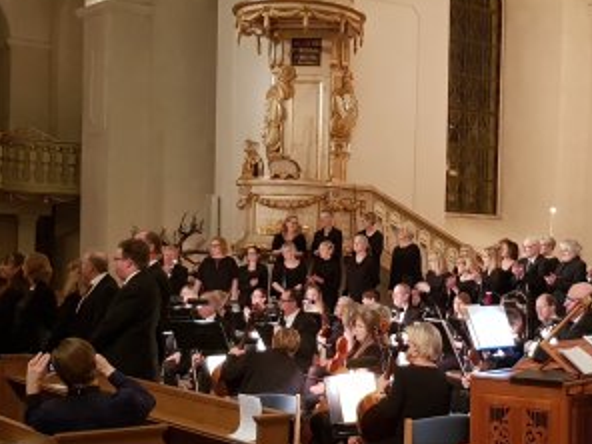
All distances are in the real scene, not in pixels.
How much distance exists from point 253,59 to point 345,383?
9733 millimetres

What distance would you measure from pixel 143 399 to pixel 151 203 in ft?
46.2

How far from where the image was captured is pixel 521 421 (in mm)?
5120

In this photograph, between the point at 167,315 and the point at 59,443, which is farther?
the point at 167,315

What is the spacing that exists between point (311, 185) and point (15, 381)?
259 inches

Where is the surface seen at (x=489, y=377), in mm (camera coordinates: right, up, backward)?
(956, -770, -5231)

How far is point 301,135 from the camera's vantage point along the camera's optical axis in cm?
1428

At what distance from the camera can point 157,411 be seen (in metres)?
5.88

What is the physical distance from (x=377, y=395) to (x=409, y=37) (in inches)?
394

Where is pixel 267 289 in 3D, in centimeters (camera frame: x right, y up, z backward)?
(-33, -78, -1253)

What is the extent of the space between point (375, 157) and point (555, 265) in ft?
13.4

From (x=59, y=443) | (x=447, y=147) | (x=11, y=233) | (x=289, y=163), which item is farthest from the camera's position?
(x=11, y=233)

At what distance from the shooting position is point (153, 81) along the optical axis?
1894 cm

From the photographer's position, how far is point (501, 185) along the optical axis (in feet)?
61.6

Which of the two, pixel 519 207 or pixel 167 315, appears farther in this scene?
pixel 519 207

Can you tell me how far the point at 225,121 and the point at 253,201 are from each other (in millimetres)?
2392

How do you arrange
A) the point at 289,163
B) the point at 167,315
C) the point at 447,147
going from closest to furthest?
the point at 167,315, the point at 289,163, the point at 447,147

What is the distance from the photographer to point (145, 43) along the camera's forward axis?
61.5ft

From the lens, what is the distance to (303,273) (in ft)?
40.9

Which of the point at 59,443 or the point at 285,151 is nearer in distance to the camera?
the point at 59,443

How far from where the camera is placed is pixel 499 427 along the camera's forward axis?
5.23 m

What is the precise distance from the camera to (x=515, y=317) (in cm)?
973

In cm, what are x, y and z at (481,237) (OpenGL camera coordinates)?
(321, -26, -1843)
